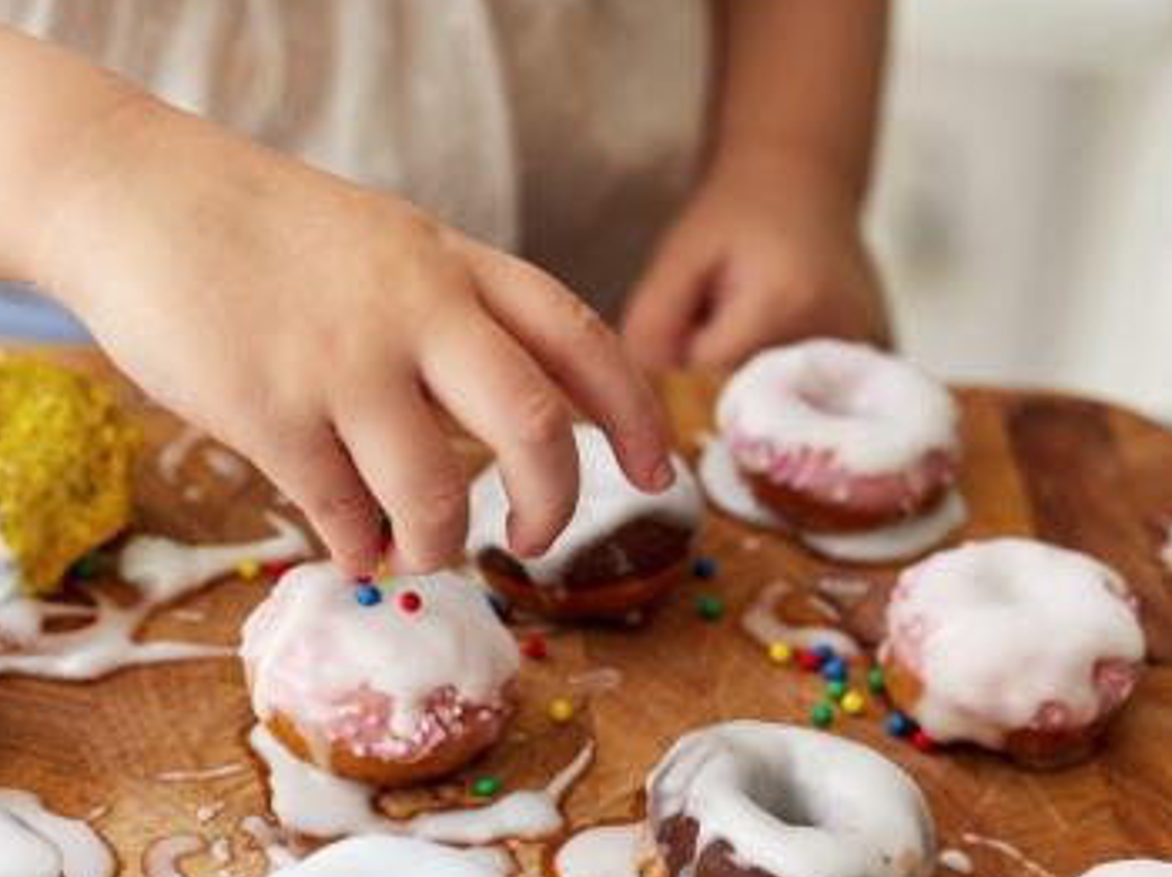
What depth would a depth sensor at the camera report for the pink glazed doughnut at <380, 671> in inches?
25.3 in
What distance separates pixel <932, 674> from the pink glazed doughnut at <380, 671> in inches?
3.7 in
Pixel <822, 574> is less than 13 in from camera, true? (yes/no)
No
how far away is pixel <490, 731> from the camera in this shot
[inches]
25.7 in
